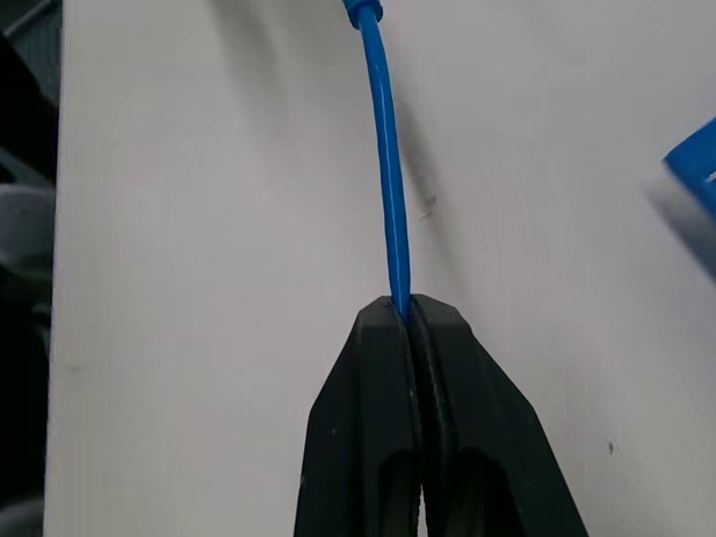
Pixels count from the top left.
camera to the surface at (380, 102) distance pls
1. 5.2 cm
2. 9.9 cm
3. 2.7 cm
2
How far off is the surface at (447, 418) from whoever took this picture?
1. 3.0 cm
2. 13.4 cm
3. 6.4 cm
3
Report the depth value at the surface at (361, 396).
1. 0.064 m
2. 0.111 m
1
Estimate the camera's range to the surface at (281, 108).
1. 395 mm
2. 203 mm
2
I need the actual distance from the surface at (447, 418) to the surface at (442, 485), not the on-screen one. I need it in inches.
0.3 in.
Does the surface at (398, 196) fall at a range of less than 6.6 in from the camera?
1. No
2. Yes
2
